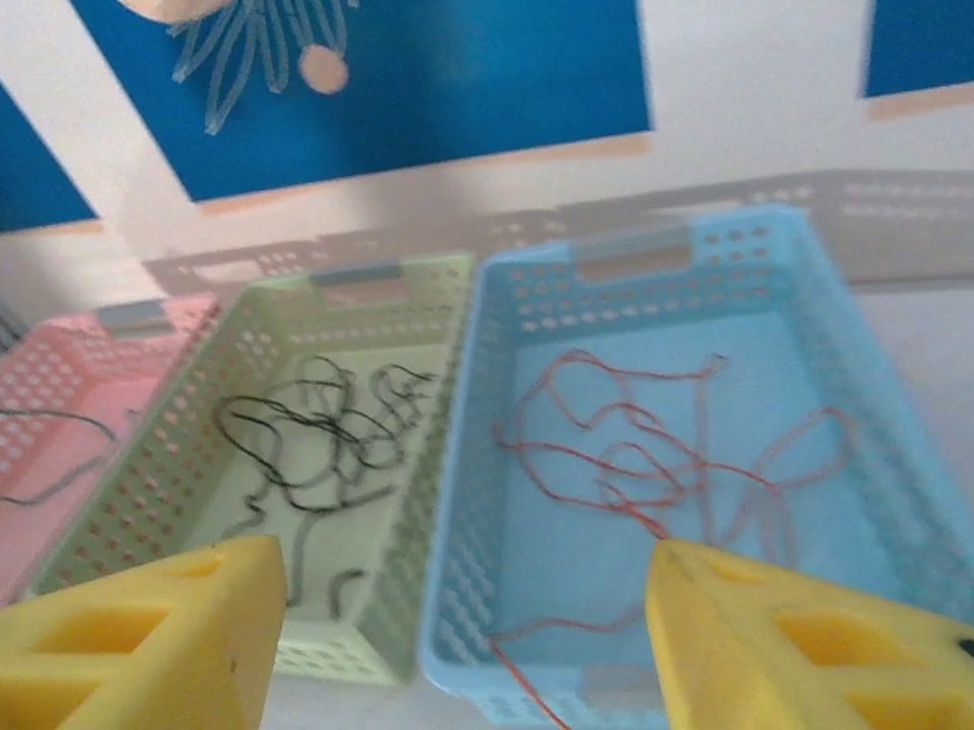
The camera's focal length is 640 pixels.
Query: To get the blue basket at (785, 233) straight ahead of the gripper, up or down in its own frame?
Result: down
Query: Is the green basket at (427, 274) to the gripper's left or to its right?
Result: left
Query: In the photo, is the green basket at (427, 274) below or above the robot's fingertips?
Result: above
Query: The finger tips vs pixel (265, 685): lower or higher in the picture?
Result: higher
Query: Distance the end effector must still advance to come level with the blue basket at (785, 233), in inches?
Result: about 12.6in
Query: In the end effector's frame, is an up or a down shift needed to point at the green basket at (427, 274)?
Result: down
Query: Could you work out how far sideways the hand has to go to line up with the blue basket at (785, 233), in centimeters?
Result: right by 20.2cm
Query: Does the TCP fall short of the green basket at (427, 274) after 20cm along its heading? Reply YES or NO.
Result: YES
